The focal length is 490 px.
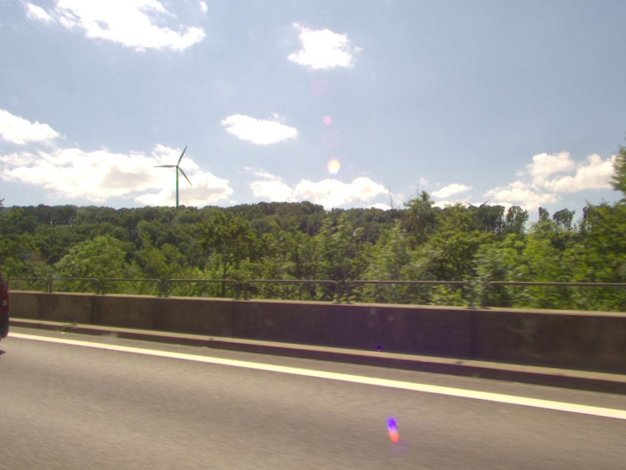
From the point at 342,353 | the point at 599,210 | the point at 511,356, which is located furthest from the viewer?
the point at 599,210

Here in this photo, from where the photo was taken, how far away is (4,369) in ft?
25.7

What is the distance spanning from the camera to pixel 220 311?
34.0ft

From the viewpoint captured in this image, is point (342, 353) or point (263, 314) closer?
point (342, 353)

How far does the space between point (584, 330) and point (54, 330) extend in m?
11.7

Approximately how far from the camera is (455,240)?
1754 cm

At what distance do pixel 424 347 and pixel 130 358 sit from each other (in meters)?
5.03

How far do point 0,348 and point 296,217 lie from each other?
34.4ft

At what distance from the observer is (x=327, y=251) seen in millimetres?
16806

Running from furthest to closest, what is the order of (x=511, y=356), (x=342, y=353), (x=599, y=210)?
(x=599, y=210)
(x=342, y=353)
(x=511, y=356)

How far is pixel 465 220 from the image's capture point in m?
19.4

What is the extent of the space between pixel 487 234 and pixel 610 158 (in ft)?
20.3

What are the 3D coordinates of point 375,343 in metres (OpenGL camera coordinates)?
(1.06, -1.77, -8.19)

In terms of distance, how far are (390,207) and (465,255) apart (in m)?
3.68

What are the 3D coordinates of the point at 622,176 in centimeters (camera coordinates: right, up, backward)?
(805, 146, -1227)

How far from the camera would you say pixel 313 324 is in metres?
8.98

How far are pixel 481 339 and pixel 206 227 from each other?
14.1 metres

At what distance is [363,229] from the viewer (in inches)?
687

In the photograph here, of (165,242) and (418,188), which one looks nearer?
(418,188)

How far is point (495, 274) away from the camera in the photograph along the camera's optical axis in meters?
12.6

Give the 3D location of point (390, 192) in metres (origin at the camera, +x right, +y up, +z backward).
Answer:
(3.29, 1.69, -20.66)

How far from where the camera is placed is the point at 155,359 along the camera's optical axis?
27.9 ft

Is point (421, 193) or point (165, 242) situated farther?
point (165, 242)
